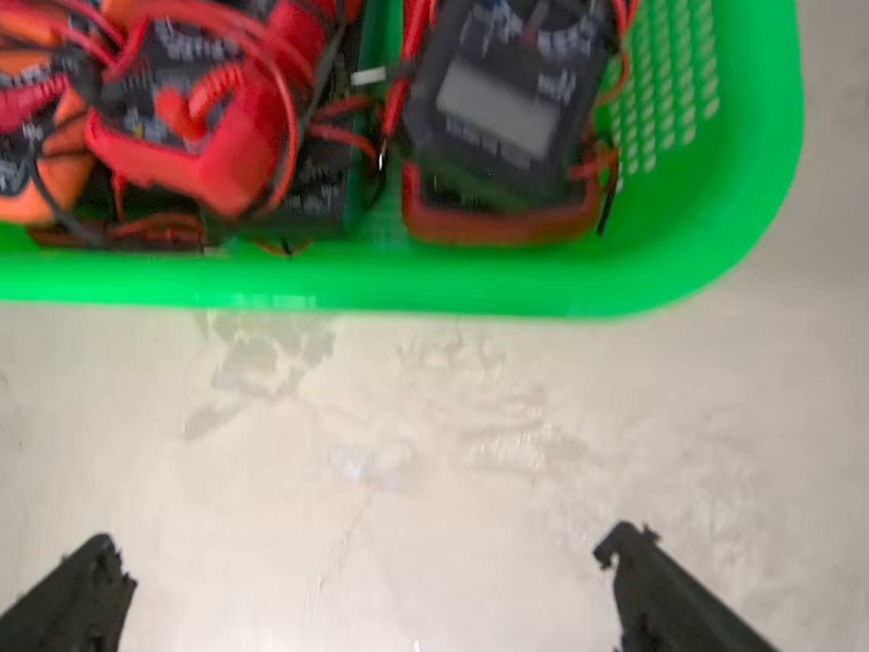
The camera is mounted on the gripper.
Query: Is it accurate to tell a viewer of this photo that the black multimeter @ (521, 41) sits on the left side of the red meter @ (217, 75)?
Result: no
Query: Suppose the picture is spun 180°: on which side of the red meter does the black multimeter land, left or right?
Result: left
